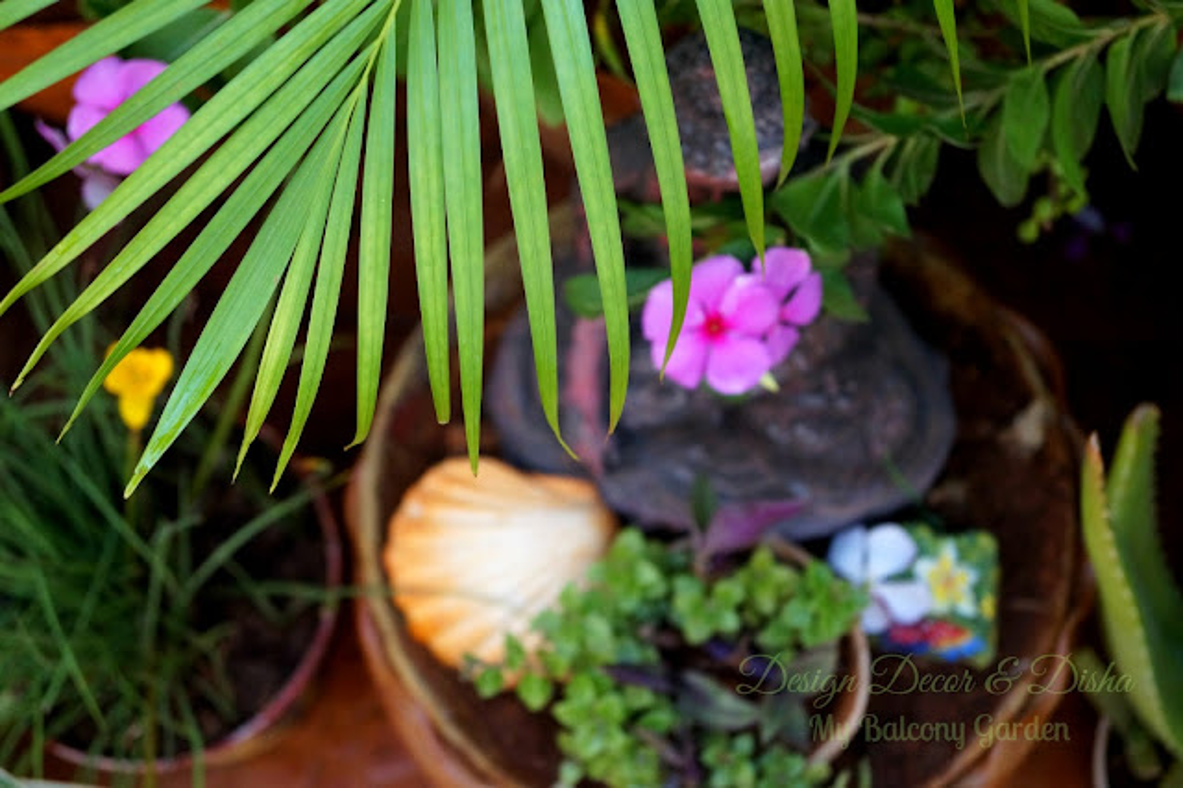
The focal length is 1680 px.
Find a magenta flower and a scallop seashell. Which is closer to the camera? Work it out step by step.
Magenta flower: at (98, 106), depth: about 49.1 cm
Scallop seashell: at (488, 554), depth: about 67.2 cm
Comparison: 49.1 < 67.2
Answer: magenta flower
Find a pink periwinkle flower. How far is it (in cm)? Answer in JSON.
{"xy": [734, 319], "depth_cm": 49.3}
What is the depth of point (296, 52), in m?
0.390
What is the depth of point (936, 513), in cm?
66.6
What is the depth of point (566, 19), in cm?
37.6
